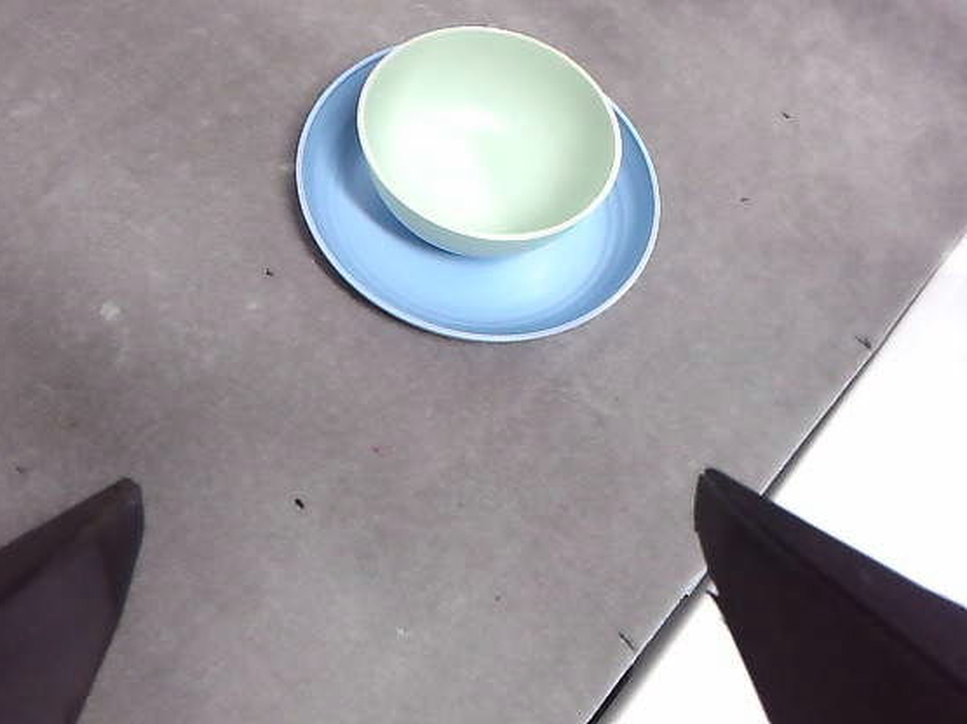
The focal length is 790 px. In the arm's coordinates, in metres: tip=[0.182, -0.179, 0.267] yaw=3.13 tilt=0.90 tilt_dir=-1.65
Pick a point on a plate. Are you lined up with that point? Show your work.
Plate: at (427, 281)
Where the gripper would land, going straight down: (376, 681)
Gap right in the picture ≈ 0.022 m
Gap up in the picture ≈ 0.192 m
Picture right, in the arm's axes = (cos(yaw), sin(yaw)) = (cos(3.13), sin(3.13)) = (-1.000, 0.012)
Picture up, in the arm's axes = (-sin(yaw), cos(yaw)) = (-0.012, -1.000)
Move = gap right × picture right + gap up × picture up = 0.022 × (-1.000, 0.012) + 0.192 × (-0.012, -1.000) = (-0.024, -0.192) m
Target = tip + move = (0.182, -0.179) + (-0.024, -0.192) = (0.158, -0.371) m
Length of the move = √((-0.024)² + (-0.192)²) = 0.193 m
Lined up (within 0.02 m)? 0.193 ≥ 0.02, so no
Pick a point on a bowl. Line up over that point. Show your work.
Bowl: at (490, 141)
Where the gripper would land, going straight down: (376, 681)
Gap right in the picture ≈ 0.059 m
Gap up in the picture ≈ 0.287 m
Picture right, in the arm's axes = (cos(yaw), sin(yaw)) = (cos(3.13), sin(3.13)) = (-1.000, 0.012)
Picture up, in the arm's axes = (-sin(yaw), cos(yaw)) = (-0.012, -1.000)
Move = gap right × picture right + gap up × picture up = 0.059 × (-1.000, 0.012) + 0.287 × (-0.012, -1.000) = (-0.062, -0.286) m
Target = tip + move = (0.182, -0.179) + (-0.062, -0.286) = (0.120, -0.465) m
Length of the move = √((-0.062)² + (-0.286)²) = 0.293 m
Lined up already (within 0.02 m)? 0.293 ≥ 0.02, so no
